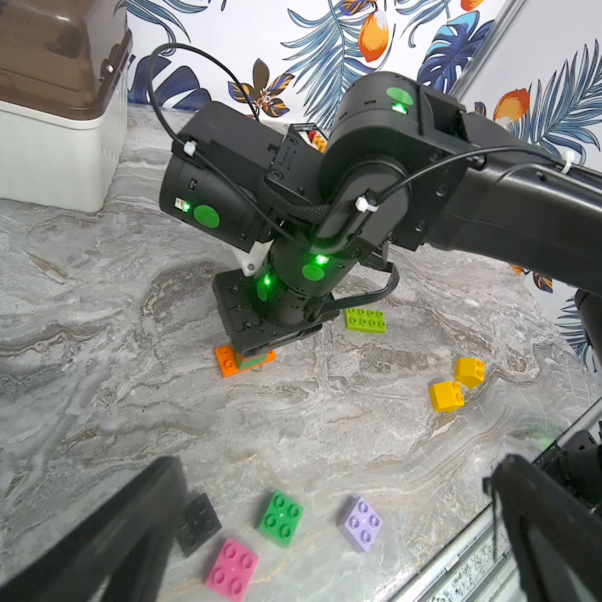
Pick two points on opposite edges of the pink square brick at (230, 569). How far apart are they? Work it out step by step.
True size ~ 3.2 cm
Edge pixels: (215, 562), (251, 579)
Size in the image = sqrt((251 - 215)**2 + (579 - 562)**2) = 40 px
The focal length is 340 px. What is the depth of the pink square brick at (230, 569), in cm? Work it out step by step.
Depth = focal length * true size / size in the image = 340 * 3.2 / 40 = 27.2 cm
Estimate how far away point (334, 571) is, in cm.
32.2
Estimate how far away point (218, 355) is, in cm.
38.1
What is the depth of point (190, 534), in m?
0.278
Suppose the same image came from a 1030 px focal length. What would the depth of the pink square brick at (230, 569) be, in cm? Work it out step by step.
Depth = focal length * true size / size in the image = 1030 * 3.2 / 40 = 82.4 cm
